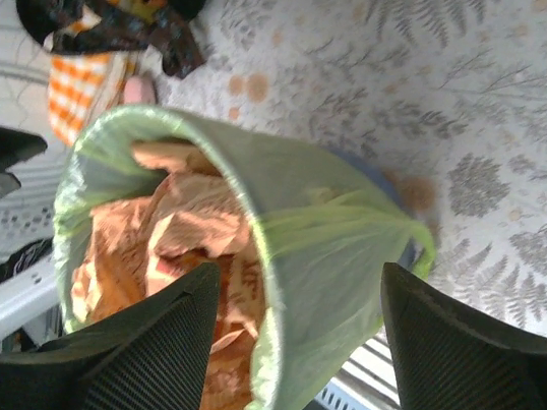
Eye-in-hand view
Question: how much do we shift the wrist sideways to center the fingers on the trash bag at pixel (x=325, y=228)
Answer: To line the gripper up with the trash bag at pixel (x=325, y=228), it needs to move 0.6 inches to the right.

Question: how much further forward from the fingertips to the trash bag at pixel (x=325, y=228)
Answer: The approach-axis offset between the TCP and the trash bag at pixel (x=325, y=228) is 2.5 inches.

